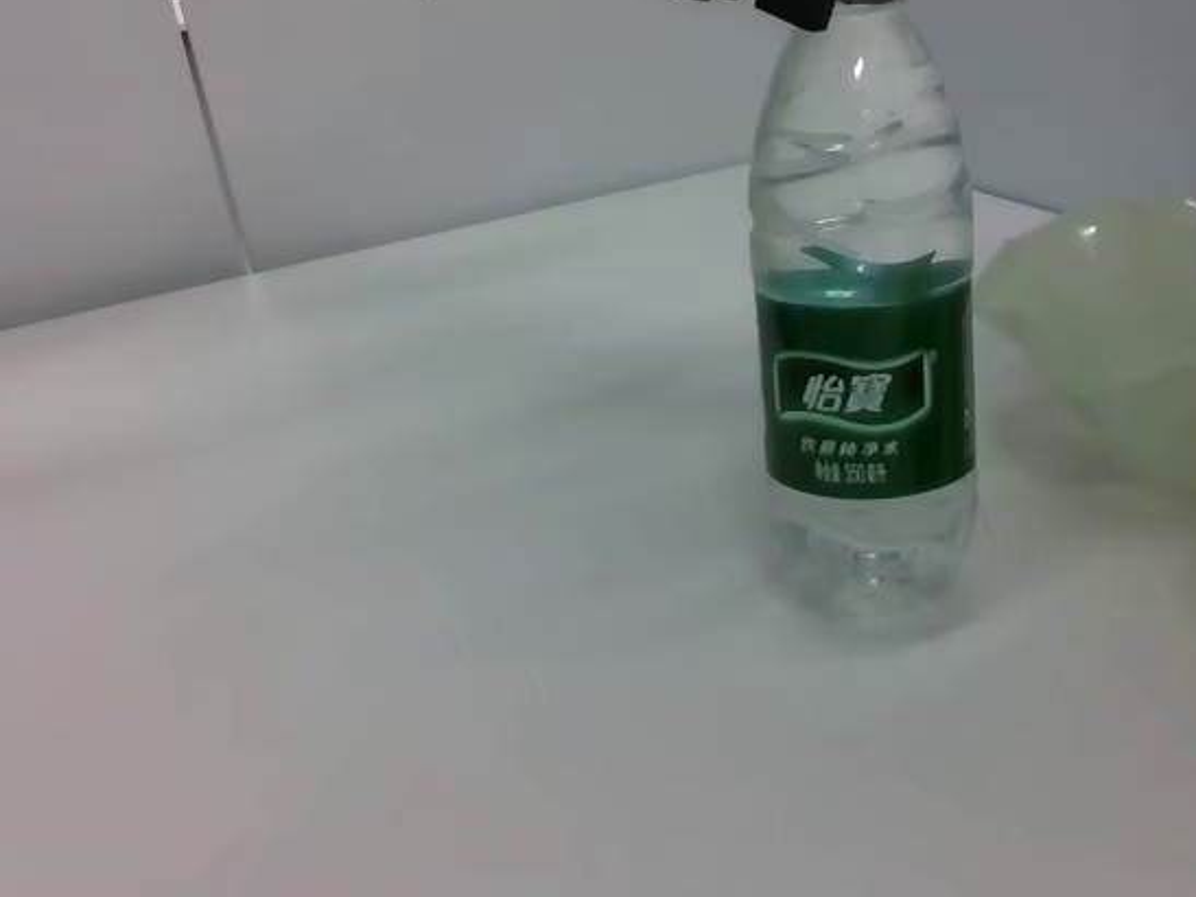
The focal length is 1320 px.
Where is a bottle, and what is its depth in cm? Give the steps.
Location: (862, 191)
Opposite edges: (753, 269), (969, 261)
Span in the image = √((969 - 753)² + (269 - 261)²) = 216 px
Actual span ≈ 5.8 cm
Distance from the camera = focal length · actual span / span in the image = 1320 · 5.8 / 216 = 35.4 cm
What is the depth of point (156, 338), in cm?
71.7
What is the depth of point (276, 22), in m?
0.793
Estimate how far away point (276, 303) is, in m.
0.752
